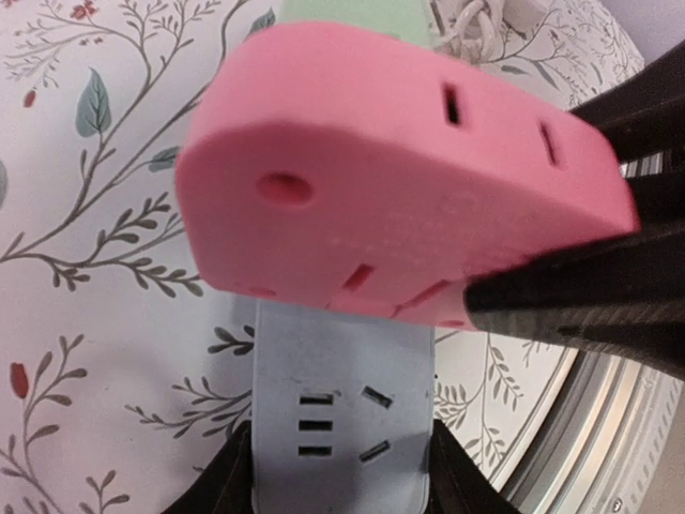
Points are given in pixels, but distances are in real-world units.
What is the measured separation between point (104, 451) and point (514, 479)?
16.9 cm

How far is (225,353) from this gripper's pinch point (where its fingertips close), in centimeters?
4.3

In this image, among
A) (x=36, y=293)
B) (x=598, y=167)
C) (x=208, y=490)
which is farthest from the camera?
(x=36, y=293)

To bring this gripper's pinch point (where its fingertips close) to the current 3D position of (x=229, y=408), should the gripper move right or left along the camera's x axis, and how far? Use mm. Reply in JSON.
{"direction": "left", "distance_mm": 34}

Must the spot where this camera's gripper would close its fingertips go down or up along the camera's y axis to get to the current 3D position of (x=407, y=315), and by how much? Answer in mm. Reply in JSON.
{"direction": "up", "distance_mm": 40}

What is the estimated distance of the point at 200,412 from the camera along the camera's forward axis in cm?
9.7

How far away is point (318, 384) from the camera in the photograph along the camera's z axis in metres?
0.08

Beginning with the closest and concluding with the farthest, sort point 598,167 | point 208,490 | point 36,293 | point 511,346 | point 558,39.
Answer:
1. point 598,167
2. point 208,490
3. point 36,293
4. point 511,346
5. point 558,39

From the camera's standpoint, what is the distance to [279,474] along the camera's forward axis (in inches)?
2.91

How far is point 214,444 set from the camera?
0.316 ft

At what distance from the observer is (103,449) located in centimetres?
8.4

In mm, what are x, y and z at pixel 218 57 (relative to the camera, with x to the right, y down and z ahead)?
(-47, -77, 125)

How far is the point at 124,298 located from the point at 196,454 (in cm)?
5.2

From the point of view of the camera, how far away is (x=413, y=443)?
0.261ft

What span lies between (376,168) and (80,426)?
0.375 feet

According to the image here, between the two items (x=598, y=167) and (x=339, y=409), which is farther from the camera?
(x=339, y=409)

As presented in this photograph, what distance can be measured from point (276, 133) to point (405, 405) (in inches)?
2.91

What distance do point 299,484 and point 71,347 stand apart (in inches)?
3.05

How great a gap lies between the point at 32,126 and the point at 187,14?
0.08 m

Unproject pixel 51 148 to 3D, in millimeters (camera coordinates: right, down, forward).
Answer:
(-100, -36, 96)

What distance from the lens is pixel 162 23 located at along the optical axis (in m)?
0.12

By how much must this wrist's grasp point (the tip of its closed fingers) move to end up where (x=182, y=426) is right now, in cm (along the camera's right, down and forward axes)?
(-4.7, 0.0, 0.2)

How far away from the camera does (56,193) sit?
0.10m

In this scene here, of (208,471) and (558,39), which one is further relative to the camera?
(558,39)

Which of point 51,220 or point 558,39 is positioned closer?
point 51,220

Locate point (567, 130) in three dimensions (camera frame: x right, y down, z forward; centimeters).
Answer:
(2.8, -1.5, 3.7)

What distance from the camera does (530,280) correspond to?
43 millimetres
